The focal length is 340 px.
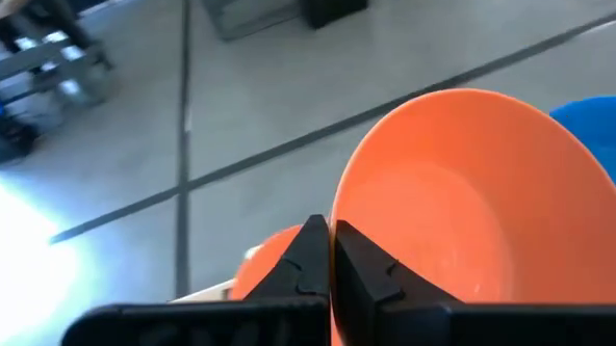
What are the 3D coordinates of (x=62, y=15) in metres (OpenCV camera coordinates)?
(-2.020, -1.303, 2.718)

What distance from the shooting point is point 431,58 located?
2015mm

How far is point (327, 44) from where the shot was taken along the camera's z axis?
95.06 inches

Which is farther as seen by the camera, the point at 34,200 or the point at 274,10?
the point at 274,10

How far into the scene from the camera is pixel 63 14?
2.726 metres

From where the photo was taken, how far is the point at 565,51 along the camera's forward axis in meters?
1.768

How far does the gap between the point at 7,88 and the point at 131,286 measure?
2420 millimetres

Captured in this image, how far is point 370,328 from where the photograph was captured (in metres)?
0.066

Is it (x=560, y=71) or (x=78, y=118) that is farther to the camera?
(x=78, y=118)

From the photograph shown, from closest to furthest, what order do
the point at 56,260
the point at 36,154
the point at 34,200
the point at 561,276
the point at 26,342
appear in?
the point at 561,276, the point at 26,342, the point at 56,260, the point at 34,200, the point at 36,154

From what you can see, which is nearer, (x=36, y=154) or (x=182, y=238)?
(x=182, y=238)

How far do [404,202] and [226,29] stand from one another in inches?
123.20

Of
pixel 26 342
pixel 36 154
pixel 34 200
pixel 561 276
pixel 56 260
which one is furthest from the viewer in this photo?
pixel 36 154

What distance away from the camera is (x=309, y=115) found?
1.989 meters

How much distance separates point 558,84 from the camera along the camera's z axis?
64.86 inches

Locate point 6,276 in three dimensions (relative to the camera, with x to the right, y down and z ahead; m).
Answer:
(-1.740, 0.601, 1.893)

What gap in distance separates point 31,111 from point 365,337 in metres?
3.727

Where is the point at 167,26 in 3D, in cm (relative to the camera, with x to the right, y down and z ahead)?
(-145.2, -151.0, 342.8)

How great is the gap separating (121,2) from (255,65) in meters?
2.986

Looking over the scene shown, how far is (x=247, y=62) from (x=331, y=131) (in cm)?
109.7

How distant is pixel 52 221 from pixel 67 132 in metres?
0.990

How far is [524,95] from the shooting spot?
1664 millimetres

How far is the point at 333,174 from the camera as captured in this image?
1667 millimetres
